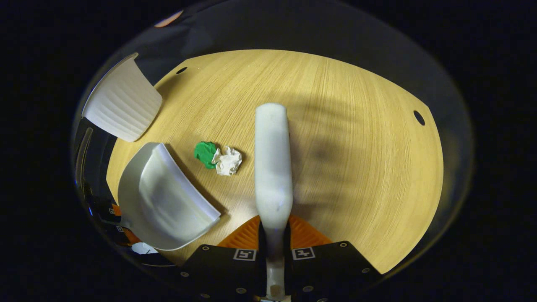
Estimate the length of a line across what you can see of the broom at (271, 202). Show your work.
Real size ≈ 3.0 cm
Opposite edges: (255, 203), (293, 201)
Size in the image = √((293 − 255)² + (203 − 201)²) = 38 px
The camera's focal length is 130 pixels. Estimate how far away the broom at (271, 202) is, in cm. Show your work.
Depth = focal length × real size ÷ size in the image = 130 × 3.0 ÷ 38 = 10.3 cm
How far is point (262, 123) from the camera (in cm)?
11.6
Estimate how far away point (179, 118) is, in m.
0.233
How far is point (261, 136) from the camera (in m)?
0.113
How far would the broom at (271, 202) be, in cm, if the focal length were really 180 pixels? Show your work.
Depth = focal length × real size ÷ size in the image = 180 × 3.0 ÷ 38 = 14.2 cm
